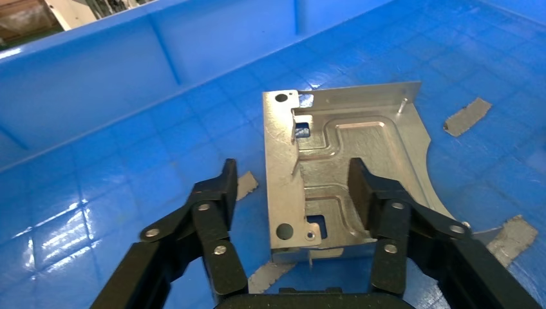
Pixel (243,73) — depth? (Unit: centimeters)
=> 36.1
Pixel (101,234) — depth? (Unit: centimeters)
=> 23.8
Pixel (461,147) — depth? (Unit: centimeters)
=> 26.2
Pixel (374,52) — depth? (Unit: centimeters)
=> 36.5
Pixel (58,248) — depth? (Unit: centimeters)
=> 23.4
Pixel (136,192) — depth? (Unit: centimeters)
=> 26.2
